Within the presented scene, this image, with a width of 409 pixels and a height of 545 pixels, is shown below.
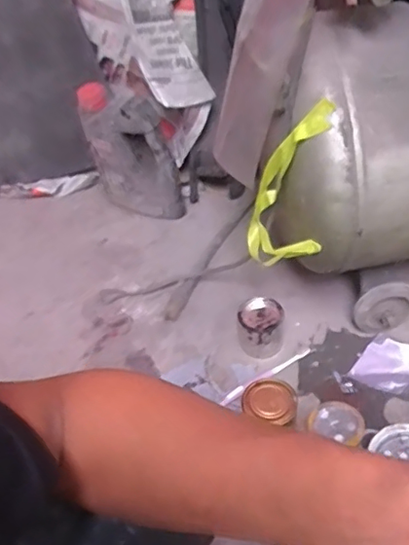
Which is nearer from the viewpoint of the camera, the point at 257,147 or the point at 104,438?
the point at 104,438

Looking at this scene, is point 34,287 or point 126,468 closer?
point 126,468

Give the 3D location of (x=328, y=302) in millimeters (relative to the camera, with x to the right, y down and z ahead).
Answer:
(223, 54, 957)

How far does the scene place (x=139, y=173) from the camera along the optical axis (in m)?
1.110

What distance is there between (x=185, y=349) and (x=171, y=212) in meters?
0.333

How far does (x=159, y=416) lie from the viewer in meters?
0.292

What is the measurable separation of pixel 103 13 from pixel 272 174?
0.571 meters

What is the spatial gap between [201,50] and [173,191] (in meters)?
0.278

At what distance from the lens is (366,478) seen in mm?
238

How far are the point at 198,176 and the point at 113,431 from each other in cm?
91.5

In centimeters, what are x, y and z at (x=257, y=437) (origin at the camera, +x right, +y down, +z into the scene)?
(2.7, 8.5, 27.1)

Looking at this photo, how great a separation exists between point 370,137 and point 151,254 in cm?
57.5

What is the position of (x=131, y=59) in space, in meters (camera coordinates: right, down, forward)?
(-0.135, -0.406, 1.125)

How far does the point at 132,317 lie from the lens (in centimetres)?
98.5

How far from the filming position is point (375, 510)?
23.2 cm

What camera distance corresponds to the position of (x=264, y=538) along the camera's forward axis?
269 millimetres

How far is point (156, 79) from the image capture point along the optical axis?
1.053 m

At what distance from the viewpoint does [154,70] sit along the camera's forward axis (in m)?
1.046

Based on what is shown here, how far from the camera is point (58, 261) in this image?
3.664 ft

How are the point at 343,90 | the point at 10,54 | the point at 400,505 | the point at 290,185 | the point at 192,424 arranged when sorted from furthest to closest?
the point at 10,54 → the point at 290,185 → the point at 343,90 → the point at 192,424 → the point at 400,505

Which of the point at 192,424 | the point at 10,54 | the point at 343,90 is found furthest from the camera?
the point at 10,54

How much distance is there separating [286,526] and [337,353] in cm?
64.8

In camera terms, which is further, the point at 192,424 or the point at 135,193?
the point at 135,193
